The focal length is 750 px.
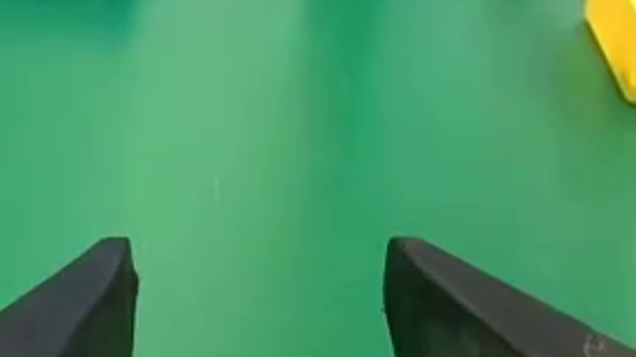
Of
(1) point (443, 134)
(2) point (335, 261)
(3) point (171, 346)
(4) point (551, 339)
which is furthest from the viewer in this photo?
(1) point (443, 134)

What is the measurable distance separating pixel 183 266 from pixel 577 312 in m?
0.169

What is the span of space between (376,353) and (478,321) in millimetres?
223

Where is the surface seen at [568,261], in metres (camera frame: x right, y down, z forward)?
(0.112, 0.038, 0.369)

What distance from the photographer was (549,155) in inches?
17.41

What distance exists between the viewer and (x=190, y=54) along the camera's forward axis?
461 millimetres

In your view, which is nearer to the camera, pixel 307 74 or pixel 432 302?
pixel 432 302

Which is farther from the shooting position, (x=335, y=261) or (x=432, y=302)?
(x=335, y=261)

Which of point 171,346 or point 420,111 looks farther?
point 420,111

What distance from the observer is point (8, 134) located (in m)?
0.365

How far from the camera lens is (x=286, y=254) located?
334mm

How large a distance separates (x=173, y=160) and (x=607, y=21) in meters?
0.333

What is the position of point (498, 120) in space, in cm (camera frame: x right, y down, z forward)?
(10.4, -3.4, 46.2)

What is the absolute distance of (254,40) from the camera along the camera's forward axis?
0.488m

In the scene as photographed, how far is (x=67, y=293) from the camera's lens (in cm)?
8.3

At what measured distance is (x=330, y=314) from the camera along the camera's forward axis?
1.016 ft

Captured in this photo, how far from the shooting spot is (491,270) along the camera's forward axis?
1.159 feet

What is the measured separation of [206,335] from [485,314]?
0.717 ft

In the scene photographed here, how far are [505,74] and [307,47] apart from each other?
0.129m

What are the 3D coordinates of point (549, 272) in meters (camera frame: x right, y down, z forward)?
(0.102, 0.042, 0.360)

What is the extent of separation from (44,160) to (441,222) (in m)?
0.196

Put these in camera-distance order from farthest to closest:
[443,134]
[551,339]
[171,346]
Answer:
[443,134], [171,346], [551,339]

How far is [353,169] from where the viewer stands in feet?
1.302
